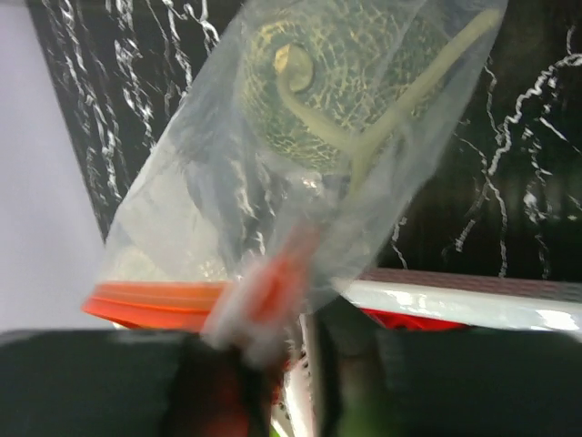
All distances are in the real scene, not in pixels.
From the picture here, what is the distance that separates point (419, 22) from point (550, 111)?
0.309 feet

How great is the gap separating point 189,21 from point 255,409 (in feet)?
1.23

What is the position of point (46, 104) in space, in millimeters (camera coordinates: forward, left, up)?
(600, 422, 201)

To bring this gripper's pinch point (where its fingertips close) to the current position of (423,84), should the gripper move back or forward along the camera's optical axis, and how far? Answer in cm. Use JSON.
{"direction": "forward", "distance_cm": 7.2}

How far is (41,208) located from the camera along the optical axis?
2.059 ft

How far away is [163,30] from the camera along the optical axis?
1.218ft

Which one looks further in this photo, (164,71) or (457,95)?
(164,71)

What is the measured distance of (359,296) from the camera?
199 millimetres

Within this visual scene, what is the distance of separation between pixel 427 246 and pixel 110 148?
47.0cm

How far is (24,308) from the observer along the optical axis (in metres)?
0.63

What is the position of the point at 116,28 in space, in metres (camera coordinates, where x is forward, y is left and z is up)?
(0.418, 0.211, 0.230)

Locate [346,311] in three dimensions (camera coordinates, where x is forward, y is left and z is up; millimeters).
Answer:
(94, -14, -23)

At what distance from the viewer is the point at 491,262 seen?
0.832 ft

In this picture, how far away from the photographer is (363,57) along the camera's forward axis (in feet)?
0.74

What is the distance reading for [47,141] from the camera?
618 mm

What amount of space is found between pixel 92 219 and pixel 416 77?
2.091 feet

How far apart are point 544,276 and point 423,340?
10.05 inches

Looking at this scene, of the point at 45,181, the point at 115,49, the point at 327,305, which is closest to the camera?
the point at 327,305

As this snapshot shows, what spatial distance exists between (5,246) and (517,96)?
0.74 metres

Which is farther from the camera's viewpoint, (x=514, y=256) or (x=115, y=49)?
(x=115, y=49)

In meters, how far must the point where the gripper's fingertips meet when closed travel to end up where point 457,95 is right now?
0.17

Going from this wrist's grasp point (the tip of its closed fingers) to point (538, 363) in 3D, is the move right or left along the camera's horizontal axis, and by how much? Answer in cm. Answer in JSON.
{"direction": "right", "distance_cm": 2.4}

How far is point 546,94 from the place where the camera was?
202 millimetres

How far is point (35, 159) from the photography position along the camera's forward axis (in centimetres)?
60.8

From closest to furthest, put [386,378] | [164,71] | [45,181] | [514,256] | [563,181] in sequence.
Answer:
[386,378] < [563,181] < [514,256] < [164,71] < [45,181]

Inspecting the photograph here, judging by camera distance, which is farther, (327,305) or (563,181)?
(563,181)

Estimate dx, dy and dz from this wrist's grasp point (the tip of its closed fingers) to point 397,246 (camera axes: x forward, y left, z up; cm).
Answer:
(14.5, -8.7, 0.0)
